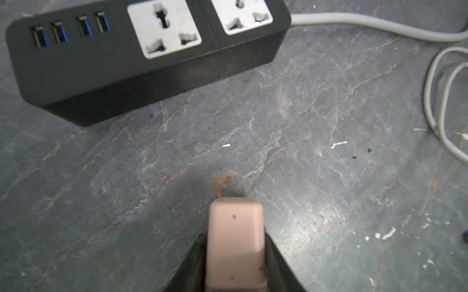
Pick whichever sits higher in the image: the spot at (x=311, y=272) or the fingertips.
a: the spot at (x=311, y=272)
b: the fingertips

b

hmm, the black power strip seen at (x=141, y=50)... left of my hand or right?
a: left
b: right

a

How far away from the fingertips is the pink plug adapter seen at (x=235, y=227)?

2.5 centimeters.

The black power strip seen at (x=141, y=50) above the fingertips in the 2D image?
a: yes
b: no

a

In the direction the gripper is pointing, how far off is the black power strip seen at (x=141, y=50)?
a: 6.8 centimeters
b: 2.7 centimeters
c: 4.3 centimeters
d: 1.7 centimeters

c

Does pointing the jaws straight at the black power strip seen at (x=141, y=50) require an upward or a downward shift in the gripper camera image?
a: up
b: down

a

